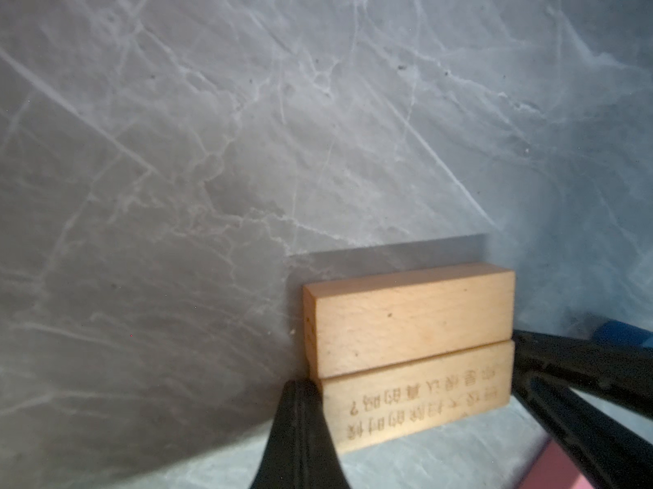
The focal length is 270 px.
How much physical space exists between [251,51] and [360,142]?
4.3 centimetres

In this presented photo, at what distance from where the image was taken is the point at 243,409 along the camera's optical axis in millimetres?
93

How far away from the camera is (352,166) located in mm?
95

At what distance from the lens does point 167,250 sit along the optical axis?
0.257 ft

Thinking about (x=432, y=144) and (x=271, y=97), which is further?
(x=432, y=144)

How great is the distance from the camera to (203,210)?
8.0cm

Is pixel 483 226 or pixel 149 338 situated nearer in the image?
pixel 149 338

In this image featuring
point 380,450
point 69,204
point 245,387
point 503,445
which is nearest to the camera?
point 69,204

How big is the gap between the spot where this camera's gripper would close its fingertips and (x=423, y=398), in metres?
0.04

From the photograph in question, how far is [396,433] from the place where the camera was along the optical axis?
0.315 ft

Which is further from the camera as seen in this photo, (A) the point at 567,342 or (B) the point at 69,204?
(A) the point at 567,342

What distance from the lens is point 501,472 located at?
141 mm

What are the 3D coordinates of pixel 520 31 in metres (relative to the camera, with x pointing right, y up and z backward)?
(0.073, 0.076, -0.111)

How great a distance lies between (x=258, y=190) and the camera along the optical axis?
0.279ft

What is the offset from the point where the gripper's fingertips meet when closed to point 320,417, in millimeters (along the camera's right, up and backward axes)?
(8, 5, 18)

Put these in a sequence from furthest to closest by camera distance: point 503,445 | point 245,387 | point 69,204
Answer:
point 503,445
point 245,387
point 69,204

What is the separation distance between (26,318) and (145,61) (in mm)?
74

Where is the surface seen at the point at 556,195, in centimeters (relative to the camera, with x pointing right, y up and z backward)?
(9.8, 2.0, -12.8)

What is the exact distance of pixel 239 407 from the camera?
0.09 meters

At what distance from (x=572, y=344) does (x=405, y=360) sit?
61 millimetres

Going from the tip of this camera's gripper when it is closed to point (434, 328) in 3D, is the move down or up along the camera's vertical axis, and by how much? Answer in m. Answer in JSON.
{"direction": "up", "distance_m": 0.023}

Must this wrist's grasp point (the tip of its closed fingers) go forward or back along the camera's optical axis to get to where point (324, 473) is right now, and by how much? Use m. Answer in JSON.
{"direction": "back", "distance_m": 0.034}

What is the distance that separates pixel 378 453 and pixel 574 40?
17.6 cm

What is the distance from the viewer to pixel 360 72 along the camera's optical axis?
9.1 cm

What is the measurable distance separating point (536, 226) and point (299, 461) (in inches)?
4.99

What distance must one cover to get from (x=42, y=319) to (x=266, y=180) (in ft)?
0.24

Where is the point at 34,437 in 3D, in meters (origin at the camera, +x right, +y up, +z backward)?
(-0.085, -0.053, -0.072)
